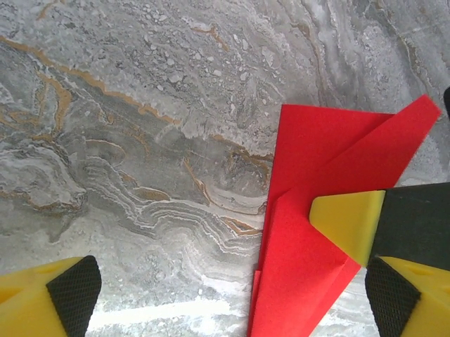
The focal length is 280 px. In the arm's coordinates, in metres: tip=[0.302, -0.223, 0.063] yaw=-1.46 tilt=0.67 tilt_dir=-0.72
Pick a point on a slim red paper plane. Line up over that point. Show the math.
Slim red paper plane: at (333, 151)
Spot straight below the gripper: (181, 239)
Gap right in the image ≈ 0.098 m
Gap up in the image ≈ 0.045 m
Image right, in the arm's axes = (cos(yaw), sin(yaw)) = (cos(-1.46), sin(-1.46)) = (0.111, -0.994)
Image up, in the arm's axes = (-sin(yaw), cos(yaw)) = (0.994, 0.111)
Move = gap right × image right + gap up × image up = 0.098 × (0.111, -0.994) + 0.045 × (0.994, 0.111) = (0.056, -0.092) m
Target = tip + move = (0.302, -0.223) + (0.056, -0.092) = (0.358, -0.315) m
Length of the move = √(0.056² + (-0.092)²) = 0.108 m
Lined up to begin with (within 0.02 m)? 0.108 ≥ 0.02, so no
